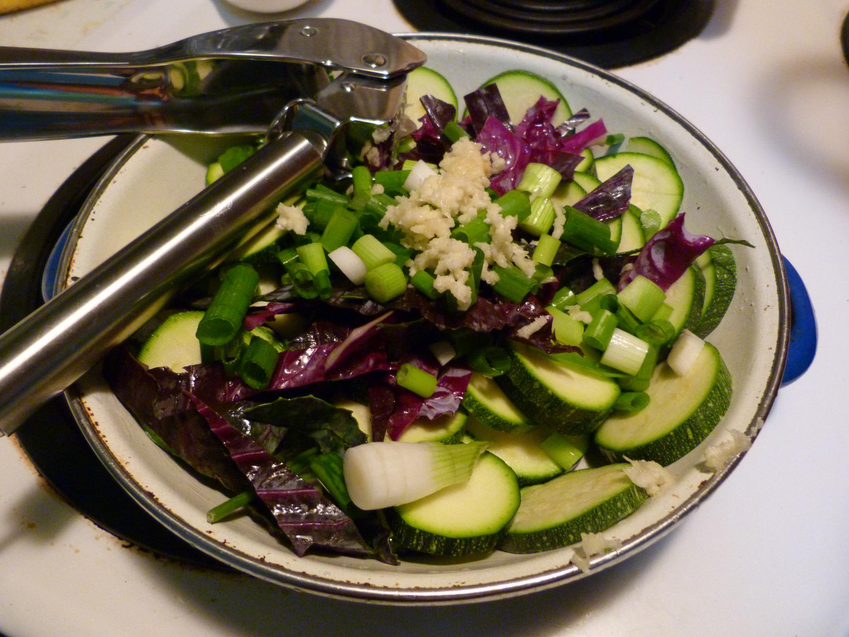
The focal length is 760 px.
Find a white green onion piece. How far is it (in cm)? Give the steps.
Position in the image: (405, 470)
Edge pixels: (345, 480), (483, 451)
Apparent size = sqrt((483 - 345)^2 + (480 - 451)^2) = 141 px
Real size ≈ 4.3 cm
Depth = focal length * real size / apparent size = 760 * 4.3 / 141 = 23.2 cm
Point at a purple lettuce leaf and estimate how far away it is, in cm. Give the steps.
Position in the image: (288, 494)
Edge pixels: (192, 399), (369, 554)
Apparent size = sqrt((369 - 192)^2 + (554 - 399)^2) = 235 px
Real size ≈ 7.4 cm
Depth = focal length * real size / apparent size = 760 * 7.4 / 235 = 23.9 cm
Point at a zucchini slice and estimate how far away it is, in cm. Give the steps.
Position in the image: (571, 508)
Edge pixels: (498, 545), (632, 482)
Apparent size = sqrt((632 - 498)^2 + (545 - 482)^2) = 148 px
Real size ≈ 4.7 cm
Depth = focal length * real size / apparent size = 760 * 4.7 / 148 = 24.1 cm
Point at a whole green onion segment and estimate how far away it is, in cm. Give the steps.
Position in the image: (228, 306)
Edge pixels: (208, 344), (250, 266)
Apparent size = sqrt((250 - 208)^2 + (344 - 266)^2) = 89 px
Real size ≈ 3.0 cm
Depth = focal length * real size / apparent size = 760 * 3.0 / 89 = 25.6 cm
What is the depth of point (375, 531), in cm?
24.4
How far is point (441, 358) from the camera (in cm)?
26.5
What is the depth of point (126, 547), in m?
0.27
